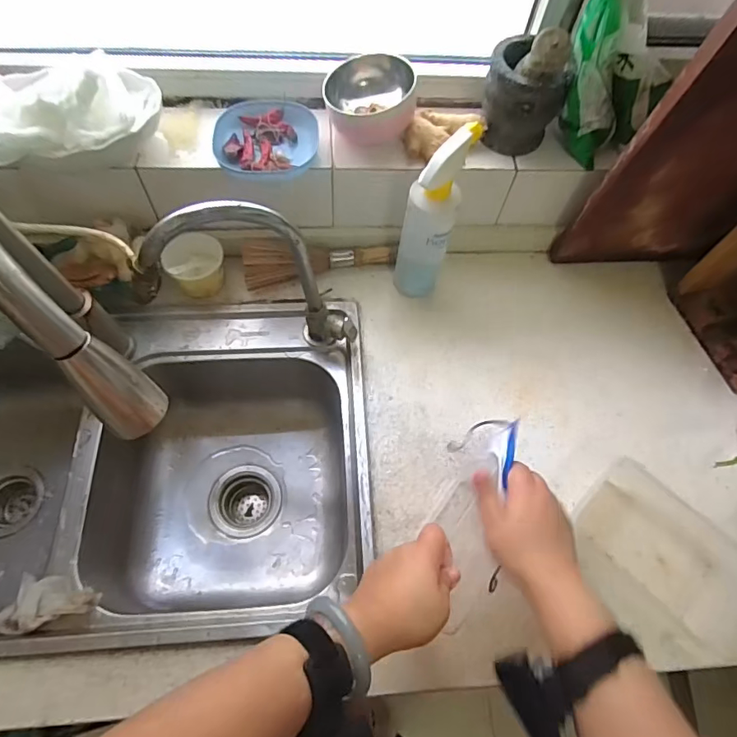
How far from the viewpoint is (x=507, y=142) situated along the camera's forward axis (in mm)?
668

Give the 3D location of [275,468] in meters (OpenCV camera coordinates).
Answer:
(-0.151, 0.162, 0.781)

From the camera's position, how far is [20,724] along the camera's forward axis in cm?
48.8

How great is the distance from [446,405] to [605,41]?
49.0 centimetres

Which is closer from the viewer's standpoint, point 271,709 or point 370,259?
point 271,709

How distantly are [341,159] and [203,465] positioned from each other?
0.510 meters

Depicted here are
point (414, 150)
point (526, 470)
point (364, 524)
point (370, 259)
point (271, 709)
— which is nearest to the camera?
point (271, 709)

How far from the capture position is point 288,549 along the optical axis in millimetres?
720

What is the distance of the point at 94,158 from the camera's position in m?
0.599

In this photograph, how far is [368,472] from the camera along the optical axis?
60.0 cm

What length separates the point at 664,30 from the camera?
594 millimetres

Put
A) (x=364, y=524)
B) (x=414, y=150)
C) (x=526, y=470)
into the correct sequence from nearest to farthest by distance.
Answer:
(x=526, y=470)
(x=364, y=524)
(x=414, y=150)

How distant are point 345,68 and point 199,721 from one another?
2.275 ft

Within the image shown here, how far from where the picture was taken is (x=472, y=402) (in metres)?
0.661

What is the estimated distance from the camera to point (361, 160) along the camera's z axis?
2.097 feet

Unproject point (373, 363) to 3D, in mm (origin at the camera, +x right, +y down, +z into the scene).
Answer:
(6, -8, 681)

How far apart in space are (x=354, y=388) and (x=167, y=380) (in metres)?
0.309

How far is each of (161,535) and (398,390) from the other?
16.13 inches

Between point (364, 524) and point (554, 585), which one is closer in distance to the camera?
point (554, 585)

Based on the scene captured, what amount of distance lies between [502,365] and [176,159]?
53.2 centimetres

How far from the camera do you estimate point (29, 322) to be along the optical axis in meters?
0.324

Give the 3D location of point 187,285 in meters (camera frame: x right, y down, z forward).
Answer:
(-0.256, -0.117, 0.681)
